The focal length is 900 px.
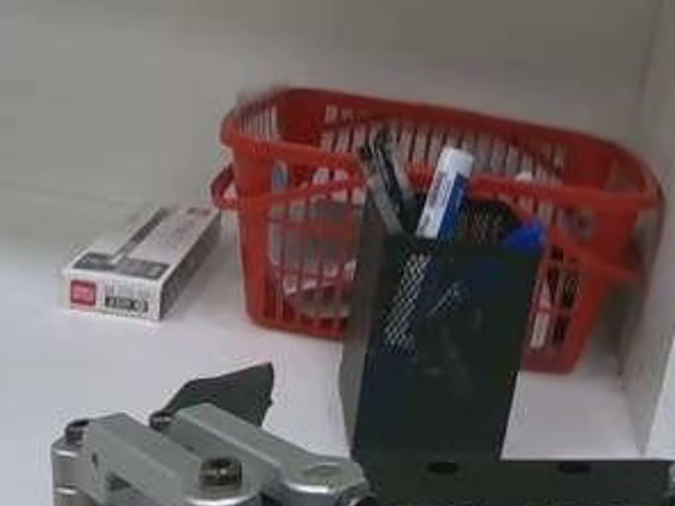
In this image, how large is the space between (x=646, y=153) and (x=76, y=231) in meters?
0.39

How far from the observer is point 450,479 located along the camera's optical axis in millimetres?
134

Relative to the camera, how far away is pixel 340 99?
625 mm

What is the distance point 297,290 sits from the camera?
51.2cm

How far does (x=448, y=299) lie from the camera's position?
0.39 m

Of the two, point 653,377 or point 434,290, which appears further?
point 653,377

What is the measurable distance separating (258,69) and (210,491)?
55.1 cm

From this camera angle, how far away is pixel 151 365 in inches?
18.78

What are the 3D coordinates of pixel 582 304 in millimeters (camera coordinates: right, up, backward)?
(136, -29, -486)

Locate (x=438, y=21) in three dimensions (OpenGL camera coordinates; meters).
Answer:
(0.071, 0.163, -0.614)

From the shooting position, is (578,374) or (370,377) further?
(578,374)

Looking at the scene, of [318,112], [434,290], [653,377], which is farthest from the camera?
[318,112]

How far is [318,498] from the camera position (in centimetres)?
12.1

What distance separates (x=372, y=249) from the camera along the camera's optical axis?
0.41 meters

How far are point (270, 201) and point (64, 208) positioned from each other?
263 mm

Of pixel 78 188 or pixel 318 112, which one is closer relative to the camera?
pixel 318 112

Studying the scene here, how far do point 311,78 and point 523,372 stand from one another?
26.7cm

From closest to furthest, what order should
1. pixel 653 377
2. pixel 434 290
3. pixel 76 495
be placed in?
pixel 76 495
pixel 434 290
pixel 653 377

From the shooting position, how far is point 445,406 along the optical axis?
409mm

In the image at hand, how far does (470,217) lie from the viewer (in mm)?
451

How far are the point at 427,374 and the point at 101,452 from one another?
26.3 cm

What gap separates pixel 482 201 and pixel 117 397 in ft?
0.66

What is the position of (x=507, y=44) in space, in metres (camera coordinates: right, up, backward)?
(0.120, 0.147, -0.611)
